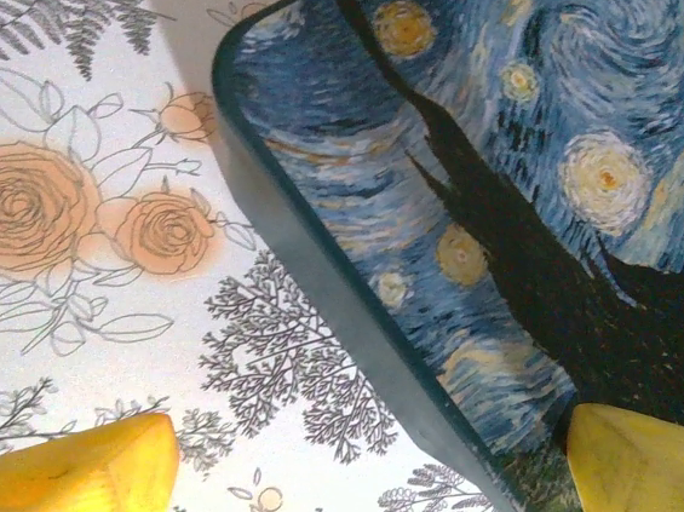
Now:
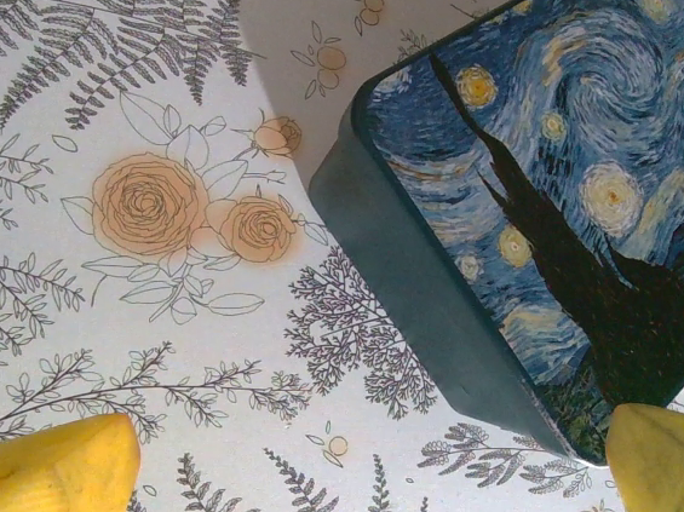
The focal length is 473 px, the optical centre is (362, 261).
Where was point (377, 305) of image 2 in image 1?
[319, 323]
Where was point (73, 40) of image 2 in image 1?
out of view
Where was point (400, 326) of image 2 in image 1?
[348, 347]
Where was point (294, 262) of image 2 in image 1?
[212, 272]
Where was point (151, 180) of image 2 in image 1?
[25, 177]
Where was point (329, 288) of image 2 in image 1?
[258, 304]
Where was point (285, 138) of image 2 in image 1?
[199, 119]
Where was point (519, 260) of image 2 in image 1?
[469, 275]
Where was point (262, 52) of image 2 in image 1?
[169, 12]
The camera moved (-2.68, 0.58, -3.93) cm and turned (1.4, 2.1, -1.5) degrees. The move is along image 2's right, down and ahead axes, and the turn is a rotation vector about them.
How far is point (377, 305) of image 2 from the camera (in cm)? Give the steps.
Same point in image 1: (319, 323)
Lens distortion: small
Without the rotation = (319, 323) rotated by (-1.4, -2.1, 1.5) degrees = (299, 334)
Shift in x = 299 - 377 = -78 px
Pixels from centre = 299 - 362 = -63 px
Depth = (focal length × move right - pixels from centre × move ahead) / shift = (473 × (-2.68) - (-63) × (-3.93)) / (-78) = (-1267.64 - 247.59) / (-78) = -1515.23 / (-78) = 19.4 cm
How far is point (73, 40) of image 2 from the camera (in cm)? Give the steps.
Same point in image 1: out of view, so can't triangulate
Estimated depth ≈ 17.5 cm
